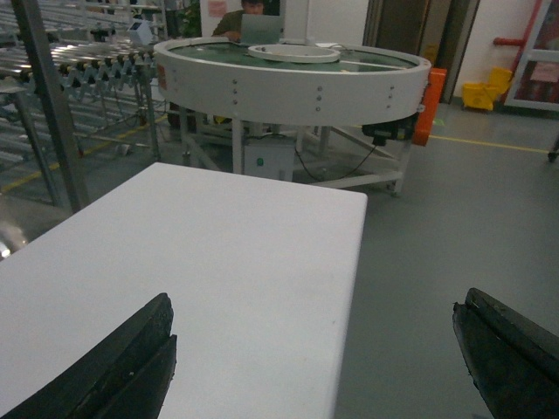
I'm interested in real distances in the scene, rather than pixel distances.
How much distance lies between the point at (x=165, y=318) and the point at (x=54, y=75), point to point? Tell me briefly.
Roughly 1048 mm in a straight line.

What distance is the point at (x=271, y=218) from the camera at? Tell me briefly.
Around 639 mm.

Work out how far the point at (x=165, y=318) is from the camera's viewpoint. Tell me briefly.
95 mm.

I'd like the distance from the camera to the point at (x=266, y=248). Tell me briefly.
I'd estimate 560 mm.

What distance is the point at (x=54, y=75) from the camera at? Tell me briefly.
Roughly 891 mm from the viewpoint.

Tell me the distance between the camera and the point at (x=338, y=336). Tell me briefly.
Around 411 mm.

